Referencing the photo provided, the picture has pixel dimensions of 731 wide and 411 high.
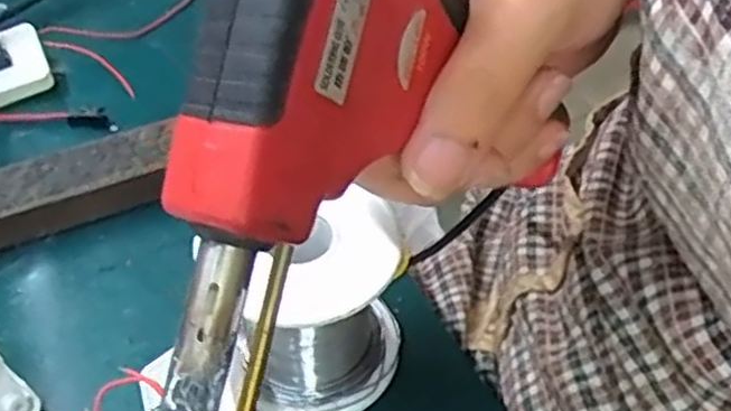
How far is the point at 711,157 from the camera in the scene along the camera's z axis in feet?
0.64

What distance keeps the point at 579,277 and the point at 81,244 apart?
20.8 centimetres

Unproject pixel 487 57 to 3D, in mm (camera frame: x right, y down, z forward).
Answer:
(29, -36, 196)

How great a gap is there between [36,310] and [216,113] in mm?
191

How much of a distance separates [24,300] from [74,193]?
0.05m

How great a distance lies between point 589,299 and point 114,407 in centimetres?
18.4

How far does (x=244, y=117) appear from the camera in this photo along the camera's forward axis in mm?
159

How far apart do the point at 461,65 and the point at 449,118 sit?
0.01 m

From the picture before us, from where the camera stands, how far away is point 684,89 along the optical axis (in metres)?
0.20

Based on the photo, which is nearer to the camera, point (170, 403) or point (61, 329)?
point (170, 403)

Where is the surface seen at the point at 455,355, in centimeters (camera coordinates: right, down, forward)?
(3.4, 5.7, 30.0)

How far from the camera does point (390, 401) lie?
0.29 metres

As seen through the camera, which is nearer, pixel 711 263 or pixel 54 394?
pixel 711 263

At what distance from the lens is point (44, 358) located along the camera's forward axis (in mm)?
298

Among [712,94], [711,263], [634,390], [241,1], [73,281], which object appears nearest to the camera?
[241,1]

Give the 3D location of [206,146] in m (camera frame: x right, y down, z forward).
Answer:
(-0.033, -0.012, 0.161)

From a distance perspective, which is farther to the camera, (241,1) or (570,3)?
(570,3)

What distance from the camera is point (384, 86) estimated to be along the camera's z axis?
0.19 meters

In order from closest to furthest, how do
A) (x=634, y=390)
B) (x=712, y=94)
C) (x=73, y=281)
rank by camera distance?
(x=712, y=94) → (x=634, y=390) → (x=73, y=281)

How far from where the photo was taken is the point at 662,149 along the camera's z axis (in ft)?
0.72

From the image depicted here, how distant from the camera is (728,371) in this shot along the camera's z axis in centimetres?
24.3

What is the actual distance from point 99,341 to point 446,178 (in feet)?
0.56

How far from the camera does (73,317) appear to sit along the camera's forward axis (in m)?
0.31
